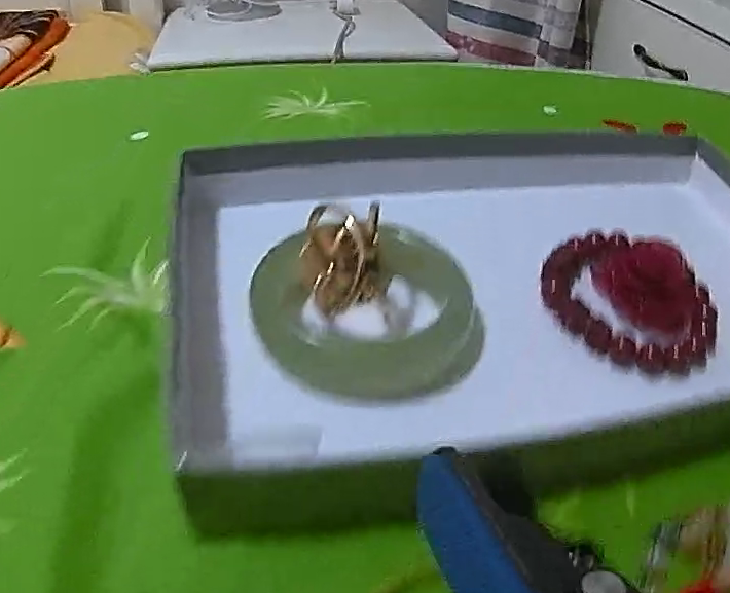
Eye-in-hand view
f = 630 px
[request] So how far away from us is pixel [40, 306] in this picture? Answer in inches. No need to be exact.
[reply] 9in
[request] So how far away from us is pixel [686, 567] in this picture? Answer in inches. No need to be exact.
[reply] 6in
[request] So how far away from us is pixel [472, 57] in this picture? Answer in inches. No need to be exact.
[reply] 43in
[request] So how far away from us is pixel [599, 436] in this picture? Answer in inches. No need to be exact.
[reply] 6in
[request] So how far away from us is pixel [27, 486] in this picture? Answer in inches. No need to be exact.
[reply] 6in
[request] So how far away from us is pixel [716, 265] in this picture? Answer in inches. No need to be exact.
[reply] 11in
